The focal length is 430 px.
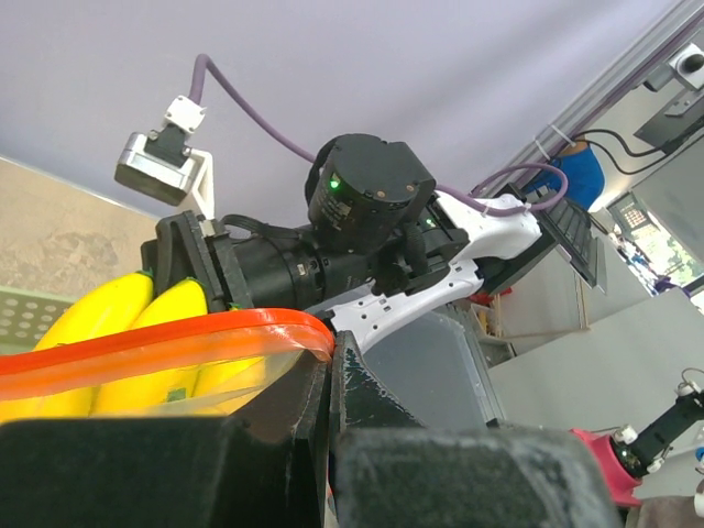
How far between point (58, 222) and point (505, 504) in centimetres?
65.7

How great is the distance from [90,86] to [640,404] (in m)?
2.484

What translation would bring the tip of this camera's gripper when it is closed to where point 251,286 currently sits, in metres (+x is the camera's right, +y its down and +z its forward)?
(-0.054, -0.014, 0.102)

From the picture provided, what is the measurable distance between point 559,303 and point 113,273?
2687 millimetres

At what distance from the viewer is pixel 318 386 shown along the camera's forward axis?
9.3cm

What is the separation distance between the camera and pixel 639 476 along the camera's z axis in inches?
35.03

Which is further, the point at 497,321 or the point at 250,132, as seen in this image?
the point at 497,321

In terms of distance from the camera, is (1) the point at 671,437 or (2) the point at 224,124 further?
(1) the point at 671,437

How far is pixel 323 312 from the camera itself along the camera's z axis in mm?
501

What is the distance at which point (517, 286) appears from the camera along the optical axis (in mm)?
3015

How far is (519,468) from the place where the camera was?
0.101 feet

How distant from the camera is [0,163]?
1.808 feet

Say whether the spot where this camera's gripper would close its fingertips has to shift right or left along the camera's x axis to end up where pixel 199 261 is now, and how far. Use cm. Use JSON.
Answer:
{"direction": "left", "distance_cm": 7.6}

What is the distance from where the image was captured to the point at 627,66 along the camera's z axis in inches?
24.50

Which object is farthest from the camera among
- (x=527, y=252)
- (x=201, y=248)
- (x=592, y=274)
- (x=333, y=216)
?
(x=592, y=274)

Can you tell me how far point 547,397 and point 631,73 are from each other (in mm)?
2174

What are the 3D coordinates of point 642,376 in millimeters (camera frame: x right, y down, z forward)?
(1436, 548, 2129)

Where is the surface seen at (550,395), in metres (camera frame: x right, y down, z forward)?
(1.093, 0.723, 2.409)

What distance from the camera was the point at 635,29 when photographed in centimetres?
60.4

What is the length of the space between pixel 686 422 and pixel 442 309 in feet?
1.699

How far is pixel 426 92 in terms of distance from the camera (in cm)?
62.9

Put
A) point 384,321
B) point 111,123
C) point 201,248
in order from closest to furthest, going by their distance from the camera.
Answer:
point 201,248 → point 384,321 → point 111,123

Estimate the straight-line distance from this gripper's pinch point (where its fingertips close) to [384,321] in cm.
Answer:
35.7

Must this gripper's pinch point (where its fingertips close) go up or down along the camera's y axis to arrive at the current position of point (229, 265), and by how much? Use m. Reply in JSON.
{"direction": "up", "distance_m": 0.026}

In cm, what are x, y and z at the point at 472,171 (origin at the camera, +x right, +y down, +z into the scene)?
(19.9, -16.8, 74.2)

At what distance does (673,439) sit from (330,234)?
913 millimetres
